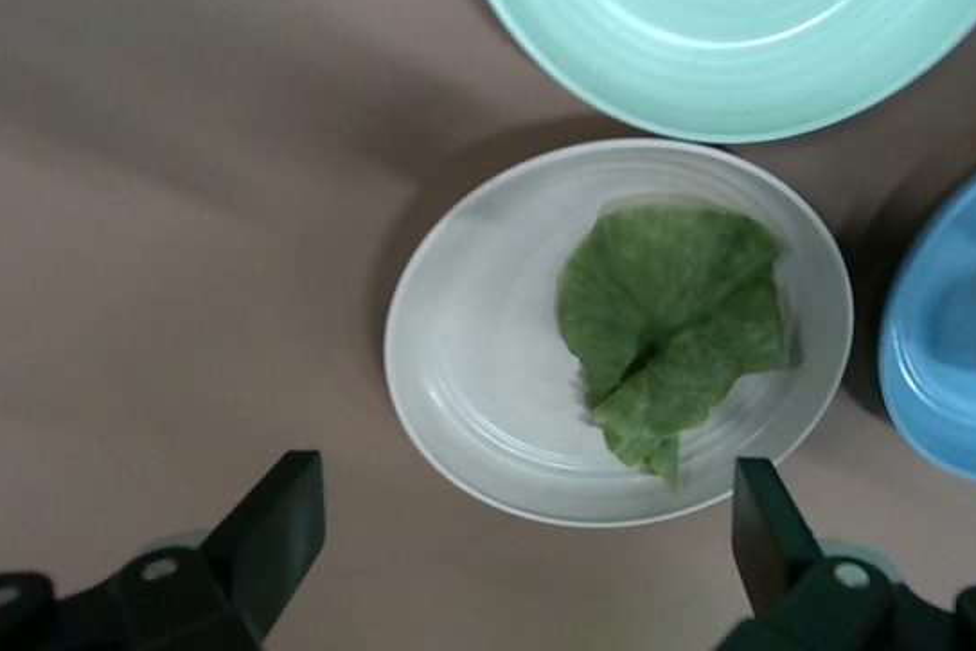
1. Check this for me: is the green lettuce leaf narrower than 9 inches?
yes
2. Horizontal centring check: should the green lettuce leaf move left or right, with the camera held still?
left
